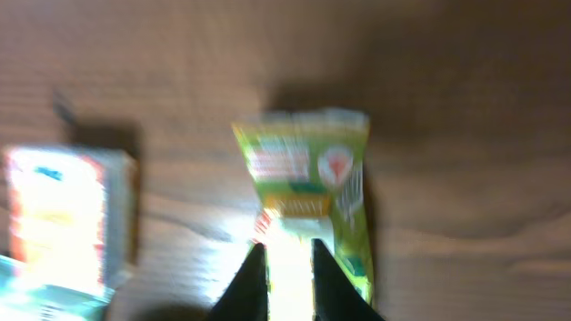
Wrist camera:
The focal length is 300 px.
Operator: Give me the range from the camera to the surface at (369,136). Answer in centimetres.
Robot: 15.1 cm
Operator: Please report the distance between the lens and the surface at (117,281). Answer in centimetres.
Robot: 16.7 cm
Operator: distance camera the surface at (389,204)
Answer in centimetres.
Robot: 15.3 cm
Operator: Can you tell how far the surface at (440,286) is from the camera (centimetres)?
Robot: 15.4 cm
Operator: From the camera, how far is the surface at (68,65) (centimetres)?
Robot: 17.3 cm
